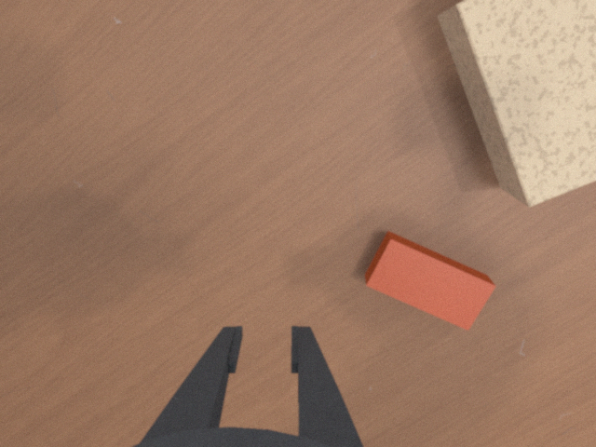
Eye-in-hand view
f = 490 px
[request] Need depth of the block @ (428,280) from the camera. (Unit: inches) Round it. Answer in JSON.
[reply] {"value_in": 10}
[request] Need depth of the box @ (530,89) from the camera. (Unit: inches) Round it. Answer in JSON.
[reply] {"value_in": 8}
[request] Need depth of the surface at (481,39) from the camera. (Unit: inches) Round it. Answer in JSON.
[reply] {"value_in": 8}
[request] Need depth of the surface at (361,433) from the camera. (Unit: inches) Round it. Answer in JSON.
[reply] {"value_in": 12}
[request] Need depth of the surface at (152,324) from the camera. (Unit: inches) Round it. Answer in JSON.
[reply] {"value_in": 12}
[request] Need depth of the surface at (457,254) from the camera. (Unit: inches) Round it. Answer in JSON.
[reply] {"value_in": 11}
